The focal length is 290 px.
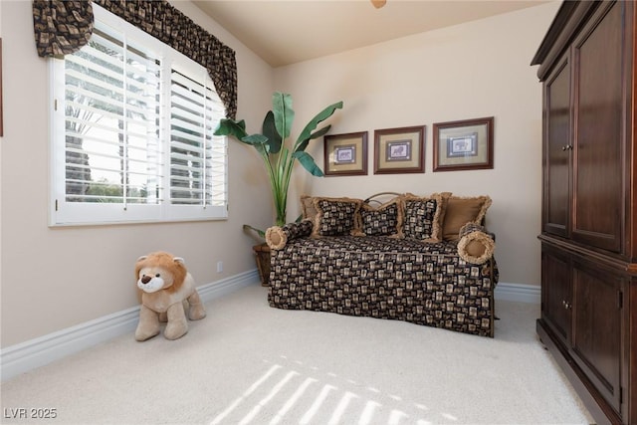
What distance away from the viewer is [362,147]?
3418 mm

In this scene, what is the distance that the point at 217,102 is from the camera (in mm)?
2883

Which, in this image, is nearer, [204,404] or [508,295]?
[204,404]

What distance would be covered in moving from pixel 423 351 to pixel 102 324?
209 cm

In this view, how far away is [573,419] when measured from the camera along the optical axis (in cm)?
118

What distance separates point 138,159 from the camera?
7.04ft

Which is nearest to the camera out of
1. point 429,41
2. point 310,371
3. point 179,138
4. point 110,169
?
point 310,371

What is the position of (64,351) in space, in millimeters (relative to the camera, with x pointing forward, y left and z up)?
(1714, 1523, -835)

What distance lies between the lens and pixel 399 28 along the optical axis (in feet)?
9.89

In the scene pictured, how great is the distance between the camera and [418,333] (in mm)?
2006

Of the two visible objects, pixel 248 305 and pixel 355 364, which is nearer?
pixel 355 364

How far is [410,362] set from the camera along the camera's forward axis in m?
1.62

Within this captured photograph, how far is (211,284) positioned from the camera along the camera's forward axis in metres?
2.82

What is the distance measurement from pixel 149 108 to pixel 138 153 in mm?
378

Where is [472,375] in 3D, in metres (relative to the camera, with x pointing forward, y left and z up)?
(1.49, -0.80, -0.85)

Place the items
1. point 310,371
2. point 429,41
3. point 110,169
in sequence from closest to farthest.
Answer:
point 310,371
point 110,169
point 429,41

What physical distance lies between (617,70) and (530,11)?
232 cm

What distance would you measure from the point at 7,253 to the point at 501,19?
4.21m

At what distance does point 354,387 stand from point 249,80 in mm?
3305

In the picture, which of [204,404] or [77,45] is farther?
[77,45]

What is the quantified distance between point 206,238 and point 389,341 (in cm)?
190

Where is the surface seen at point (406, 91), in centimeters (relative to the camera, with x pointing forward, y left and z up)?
(320, -99, 136)

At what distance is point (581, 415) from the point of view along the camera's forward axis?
1202 millimetres
